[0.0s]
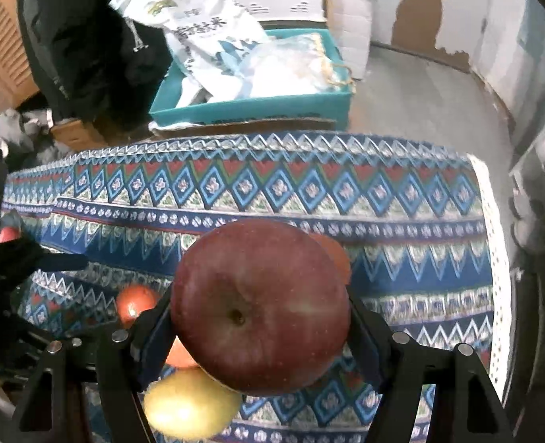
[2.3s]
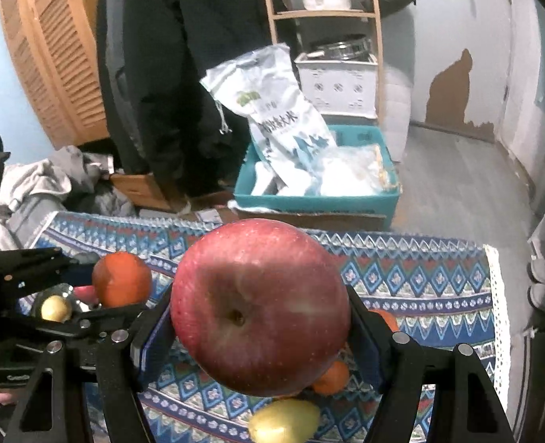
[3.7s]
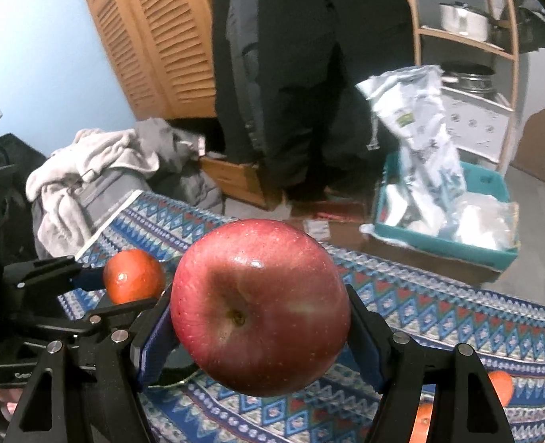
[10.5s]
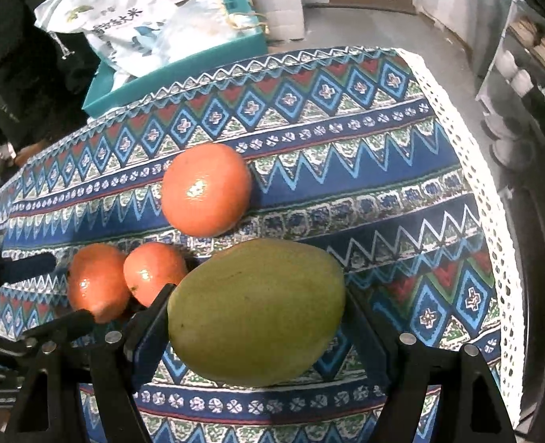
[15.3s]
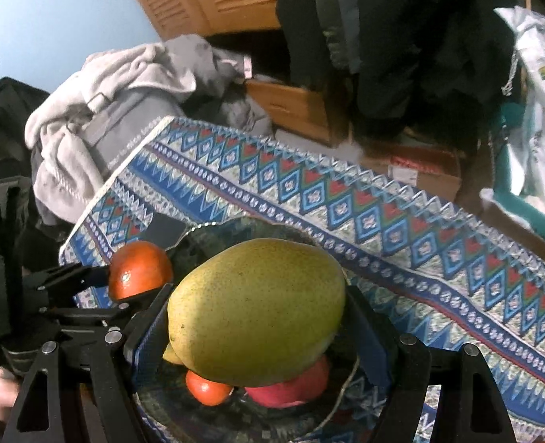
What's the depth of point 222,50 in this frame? around 0.72m
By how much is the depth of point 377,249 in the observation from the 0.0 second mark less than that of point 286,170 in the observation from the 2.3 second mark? 0.32m
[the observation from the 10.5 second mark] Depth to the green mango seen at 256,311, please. around 0.08m
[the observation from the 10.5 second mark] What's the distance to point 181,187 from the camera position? around 0.15m
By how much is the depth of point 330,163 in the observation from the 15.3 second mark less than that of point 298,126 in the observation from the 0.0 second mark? 0.10m
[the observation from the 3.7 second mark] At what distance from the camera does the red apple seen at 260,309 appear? around 0.07m
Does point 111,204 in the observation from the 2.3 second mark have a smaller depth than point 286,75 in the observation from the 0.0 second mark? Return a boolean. false
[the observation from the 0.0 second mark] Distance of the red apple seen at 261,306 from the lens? around 0.07m
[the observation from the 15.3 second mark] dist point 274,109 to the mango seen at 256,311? around 0.84m
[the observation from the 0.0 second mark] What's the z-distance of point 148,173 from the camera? around 0.28m
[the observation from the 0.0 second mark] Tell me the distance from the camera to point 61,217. around 0.26m
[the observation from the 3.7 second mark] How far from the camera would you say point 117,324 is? around 0.11m
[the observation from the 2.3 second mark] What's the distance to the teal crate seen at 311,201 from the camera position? around 0.49m
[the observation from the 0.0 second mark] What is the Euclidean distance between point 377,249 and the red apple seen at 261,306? around 0.19m
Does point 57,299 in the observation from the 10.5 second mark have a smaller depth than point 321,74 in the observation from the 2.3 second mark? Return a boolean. true
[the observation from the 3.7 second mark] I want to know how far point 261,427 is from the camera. around 0.23m
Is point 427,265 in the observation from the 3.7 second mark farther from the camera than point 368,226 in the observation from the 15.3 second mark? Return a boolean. true
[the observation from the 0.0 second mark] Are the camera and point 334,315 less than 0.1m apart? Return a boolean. true
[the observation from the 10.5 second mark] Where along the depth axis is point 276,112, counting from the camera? around 0.21m
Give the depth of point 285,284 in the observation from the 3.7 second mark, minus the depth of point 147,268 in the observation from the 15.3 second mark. -0.09m
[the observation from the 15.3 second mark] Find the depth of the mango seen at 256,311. around 0.08m
